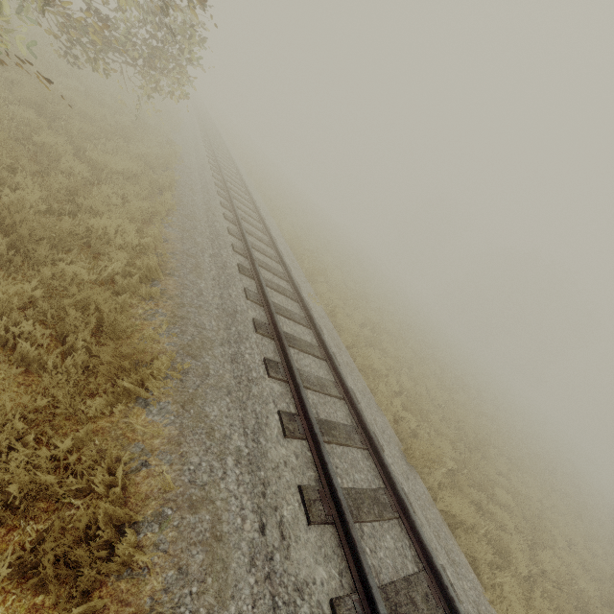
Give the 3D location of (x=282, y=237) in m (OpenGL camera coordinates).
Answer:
(-1.15, 3.27, -14.45)

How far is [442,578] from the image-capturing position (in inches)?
159

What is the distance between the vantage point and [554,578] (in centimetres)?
744

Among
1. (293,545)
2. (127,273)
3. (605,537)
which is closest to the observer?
(293,545)

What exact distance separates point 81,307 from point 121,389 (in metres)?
1.65

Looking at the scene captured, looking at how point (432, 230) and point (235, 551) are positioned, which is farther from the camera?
point (432, 230)

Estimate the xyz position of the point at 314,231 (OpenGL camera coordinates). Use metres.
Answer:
(0.59, 6.13, -24.97)

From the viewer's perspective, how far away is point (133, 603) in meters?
2.35

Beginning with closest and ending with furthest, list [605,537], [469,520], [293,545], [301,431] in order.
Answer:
1. [293,545]
2. [301,431]
3. [469,520]
4. [605,537]

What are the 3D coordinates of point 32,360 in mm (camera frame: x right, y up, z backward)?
(-2994, -580, -3344)

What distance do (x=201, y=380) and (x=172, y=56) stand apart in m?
8.56

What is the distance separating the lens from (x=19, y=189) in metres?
4.93

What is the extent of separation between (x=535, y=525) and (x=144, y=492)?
38.7ft

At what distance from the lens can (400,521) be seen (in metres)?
4.67

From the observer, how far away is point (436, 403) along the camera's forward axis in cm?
1180

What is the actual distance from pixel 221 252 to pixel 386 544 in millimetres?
6656

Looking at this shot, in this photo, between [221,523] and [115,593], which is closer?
[115,593]

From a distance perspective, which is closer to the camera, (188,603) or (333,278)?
(188,603)

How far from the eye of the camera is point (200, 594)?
8.23 feet

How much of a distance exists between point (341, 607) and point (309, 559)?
1.56ft

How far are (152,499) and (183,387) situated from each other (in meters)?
1.32

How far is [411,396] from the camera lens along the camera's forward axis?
1077 cm
